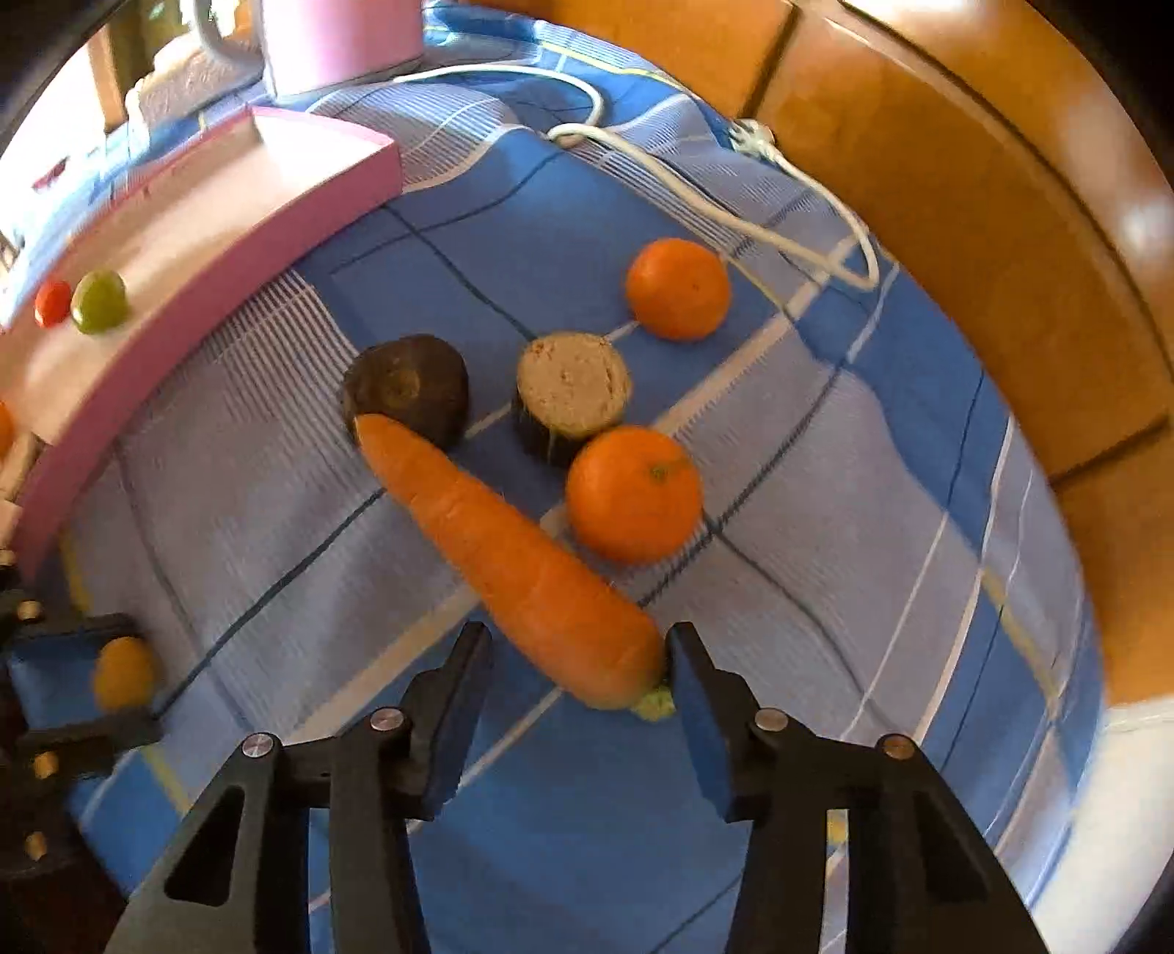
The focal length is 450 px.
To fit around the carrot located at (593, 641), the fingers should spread 0.021 m.
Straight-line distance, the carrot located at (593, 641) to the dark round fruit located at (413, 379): 0.084 m.
